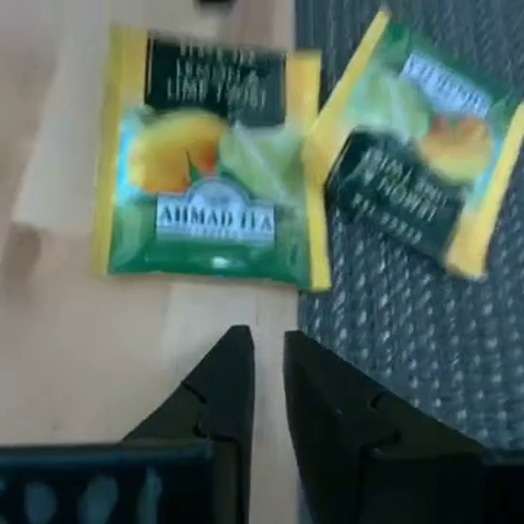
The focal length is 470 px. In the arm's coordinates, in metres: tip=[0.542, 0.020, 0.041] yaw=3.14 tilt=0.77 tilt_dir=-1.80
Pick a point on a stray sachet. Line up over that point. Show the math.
Stray sachet: pixel (208, 211)
Spot straight below the gripper: (257, 362)
Offset right in the picture ≈ -0.014 m
Offset up in the picture ≈ 0.038 m
Picture right, in the arm's axes = (cos(yaw), sin(yaw)) = (cos(3.14), sin(3.14)) = (-1.000, 0.002)
Picture up, in the arm's axes = (-sin(yaw), cos(yaw)) = (-0.002, -1.000)
Move = offset right × picture right + offset up × picture up = -0.014 × (-1.000, 0.002) + 0.038 × (-0.002, -1.000) = (0.014, -0.038) m
Target = tip + move = (0.542, 0.020) + (0.014, -0.038) = (0.556, -0.018) m
Length of the move = √(0.014² + (-0.038)²) = 0.040 m
Already lined up (within 0.02 m)? 0.040 ≥ 0.02, so no
